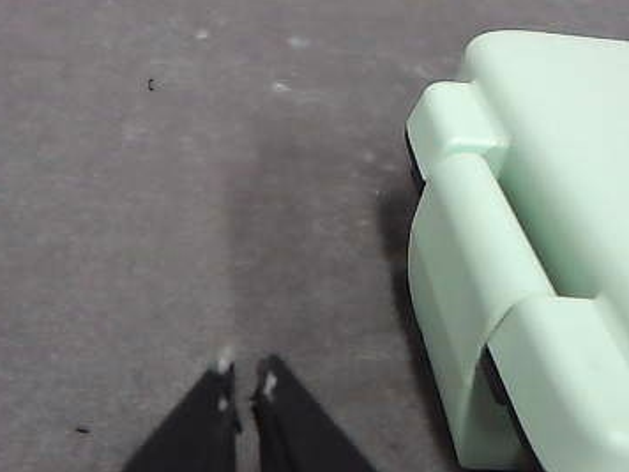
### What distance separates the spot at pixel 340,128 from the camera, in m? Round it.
I'd say 0.44 m.

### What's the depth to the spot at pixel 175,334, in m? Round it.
0.29 m.

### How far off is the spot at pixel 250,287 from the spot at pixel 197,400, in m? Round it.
It comes to 0.21 m.

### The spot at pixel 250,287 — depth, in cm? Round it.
Roughly 32 cm from the viewpoint.

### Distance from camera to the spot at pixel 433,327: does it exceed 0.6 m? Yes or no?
no

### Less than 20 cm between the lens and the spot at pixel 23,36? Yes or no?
no

